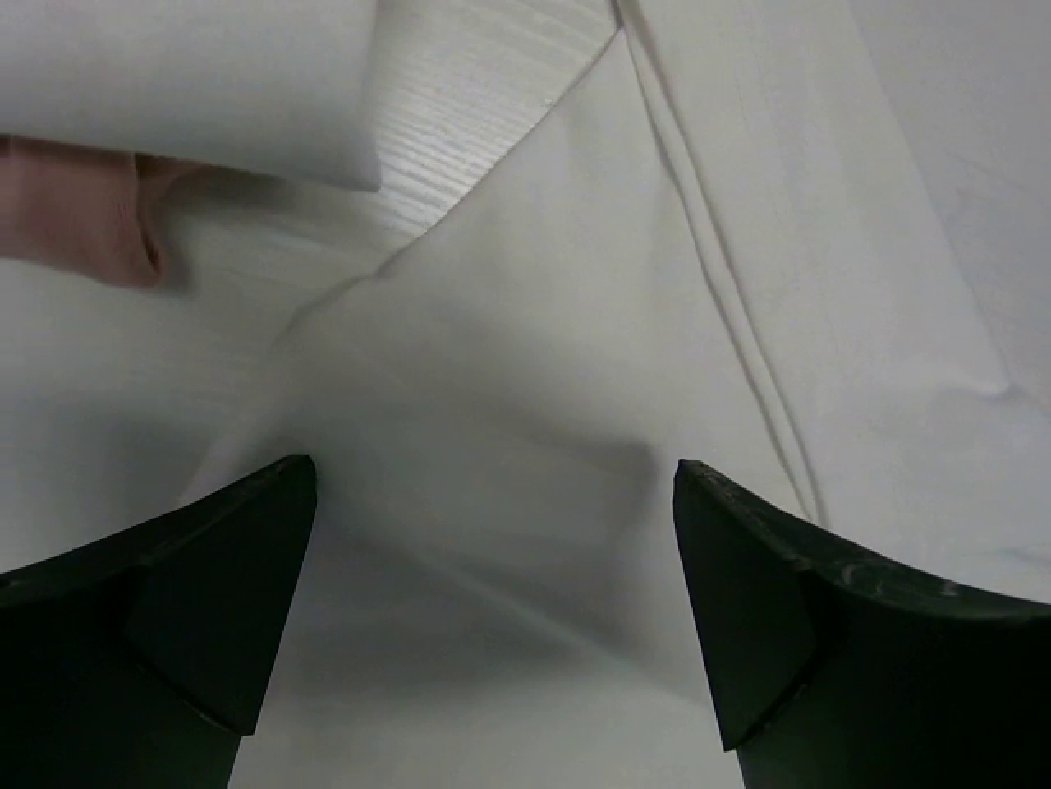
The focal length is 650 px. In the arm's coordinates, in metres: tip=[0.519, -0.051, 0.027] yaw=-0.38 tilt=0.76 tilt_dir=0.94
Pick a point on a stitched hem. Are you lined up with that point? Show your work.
Stitched hem: at (711, 262)
Where the gripper would land if lowered straight down: (483, 463)
Gap right in the picture ≈ 0.057 m
Gap up in the picture ≈ 0.050 m
Picture right, in the arm's axes = (cos(yaw), sin(yaw)) = (cos(-0.38), sin(-0.38)) = (0.929, -0.371)
Picture up, in the arm's axes = (-sin(yaw), cos(yaw)) = (0.371, 0.929)
Move = gap right × picture right + gap up × picture up = 0.057 × (0.929, -0.371) + 0.050 × (0.371, 0.929) = (0.072, 0.025) m
New position = tip + move = (0.519, -0.051) + (0.072, 0.025) = (0.591, -0.026) m
Length of the move = √(0.072² + 0.025²) = 0.076 m
Lined up (within 0.02 m)? 0.076 ≥ 0.02, so no
